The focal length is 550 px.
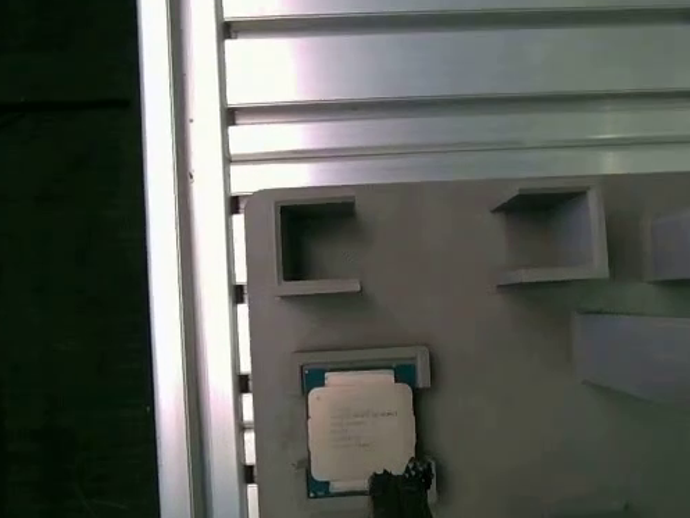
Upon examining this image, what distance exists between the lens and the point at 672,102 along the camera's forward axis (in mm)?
255

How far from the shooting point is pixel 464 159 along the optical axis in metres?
0.25

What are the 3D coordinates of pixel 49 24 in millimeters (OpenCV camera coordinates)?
(-584, -464, 1114)

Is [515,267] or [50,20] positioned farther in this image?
[50,20]

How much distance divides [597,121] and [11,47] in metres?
1.21

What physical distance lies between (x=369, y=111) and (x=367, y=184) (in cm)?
3.4

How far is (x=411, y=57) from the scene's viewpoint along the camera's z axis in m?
0.25

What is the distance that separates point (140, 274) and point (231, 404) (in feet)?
2.95

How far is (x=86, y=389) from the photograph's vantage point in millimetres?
1054

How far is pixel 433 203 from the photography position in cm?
24.4

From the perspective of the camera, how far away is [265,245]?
0.24 meters

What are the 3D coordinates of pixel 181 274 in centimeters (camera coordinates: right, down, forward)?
(-7.3, 0.7, 24.7)

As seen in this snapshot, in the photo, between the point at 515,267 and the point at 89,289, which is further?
the point at 89,289

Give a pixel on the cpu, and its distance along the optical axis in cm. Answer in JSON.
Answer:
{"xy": [360, 429], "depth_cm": 22.1}

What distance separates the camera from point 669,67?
25.5cm

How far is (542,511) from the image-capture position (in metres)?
0.23

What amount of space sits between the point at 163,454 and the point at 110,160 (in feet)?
3.19

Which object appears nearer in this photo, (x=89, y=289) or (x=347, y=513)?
(x=347, y=513)
